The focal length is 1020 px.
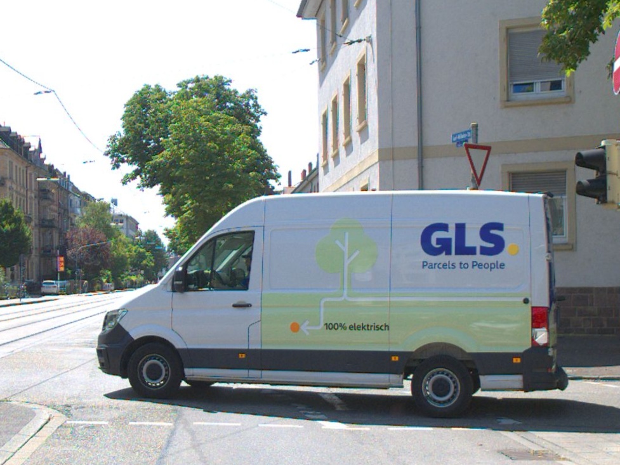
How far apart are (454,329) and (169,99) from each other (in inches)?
2072

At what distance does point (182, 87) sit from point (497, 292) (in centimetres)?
5314

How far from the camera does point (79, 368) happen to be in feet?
57.5

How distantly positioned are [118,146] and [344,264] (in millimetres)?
49621

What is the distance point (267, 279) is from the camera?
502 inches

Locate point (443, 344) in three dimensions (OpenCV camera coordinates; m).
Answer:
(1.54, 1.24, 12.07)

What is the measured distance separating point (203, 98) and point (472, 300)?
42.5m

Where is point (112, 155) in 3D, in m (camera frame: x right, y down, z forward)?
(-11.73, -4.36, 60.25)

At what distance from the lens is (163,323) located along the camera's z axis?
13.0 meters

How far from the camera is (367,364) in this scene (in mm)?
12277

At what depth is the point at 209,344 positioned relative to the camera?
12799 millimetres

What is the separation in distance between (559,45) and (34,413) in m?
10.1

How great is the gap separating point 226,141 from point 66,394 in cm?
3937

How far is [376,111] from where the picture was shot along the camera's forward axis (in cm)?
2384

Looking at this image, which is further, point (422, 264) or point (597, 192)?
point (422, 264)

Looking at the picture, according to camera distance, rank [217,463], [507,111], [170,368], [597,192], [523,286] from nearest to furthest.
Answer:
1. [217,463]
2. [597,192]
3. [523,286]
4. [170,368]
5. [507,111]

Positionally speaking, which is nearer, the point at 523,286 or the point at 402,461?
the point at 402,461

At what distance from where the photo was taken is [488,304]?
11941 millimetres

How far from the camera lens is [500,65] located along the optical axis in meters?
23.1

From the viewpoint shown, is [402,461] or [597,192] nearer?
[402,461]

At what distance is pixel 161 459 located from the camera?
8.84 m

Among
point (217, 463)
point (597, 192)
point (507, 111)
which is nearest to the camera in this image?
point (217, 463)

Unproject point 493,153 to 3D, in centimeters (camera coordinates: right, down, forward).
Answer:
(400, -163, 2307)
